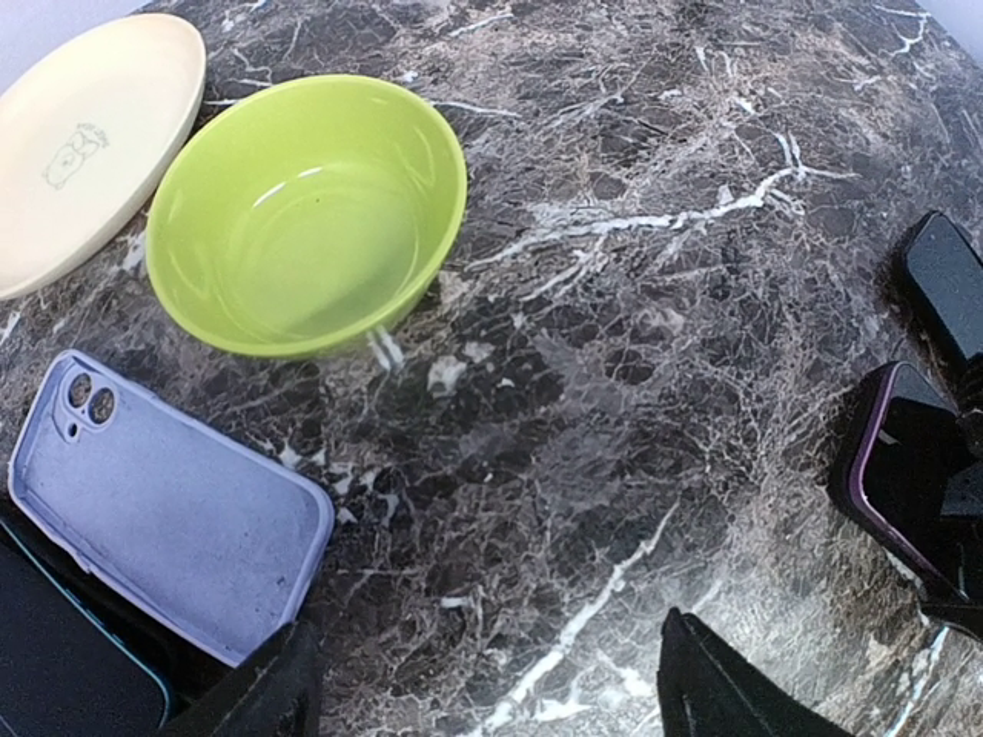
Please give the horizontal and the vertical move that line up the jaws with the lime green bowl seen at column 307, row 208.
7.3 centimeters to the left, 6.6 centimeters up
How far is the cream plate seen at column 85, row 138 displaced sideways from the gripper fingers?
23.3 centimeters to the left
State the lateral offset of the phone case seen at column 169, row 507 with respect to the gripper tips.
12.1 centimeters to the left
Along the line the hand is pointing, how far ahead of the fingertips does the cream plate lie?
approx. 19.8 centimeters
how far is the phone case in front of gripper along the direction its pointing
approx. 7.4 centimeters
Moving forward 6 centimeters along where it's aimed, does the hand stay short of the lime green bowl? (Y/N)
Y
